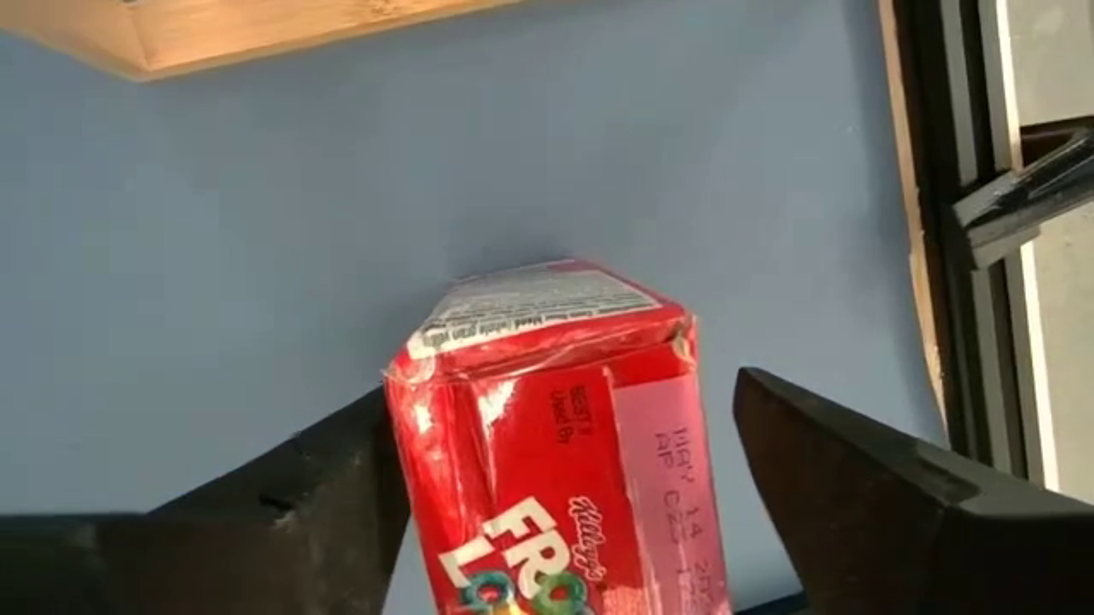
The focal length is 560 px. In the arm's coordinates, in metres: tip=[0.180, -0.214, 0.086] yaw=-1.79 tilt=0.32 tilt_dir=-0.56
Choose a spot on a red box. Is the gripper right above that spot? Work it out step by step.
Red box: at (541, 378)
Spot straight below the gripper: (593, 403)
Gap right in the image ~ -0.014 m
Gap up in the image ~ 0.011 m
Image right, in the arm's axes = (cos(yaw), sin(yaw)) = (cos(-1.79), sin(-1.79)) = (-0.217, -0.976)
Image up, in the arm's axes = (-sin(yaw), cos(yaw)) = (0.976, -0.217)
Move = gap right * image right + gap up * image up = -0.014 * (-0.217, -0.976) + 0.011 * (0.976, -0.217) = (0.014, 0.011) m
Target = tip + move = (0.180, -0.214) + (0.014, 0.011) = (0.194, -0.203) m
Length of the move = sqrt(0.014**2 + 0.011**2) = 0.018 m
Lined up (within 0.02 m)? 0.018 < 0.02, so yes
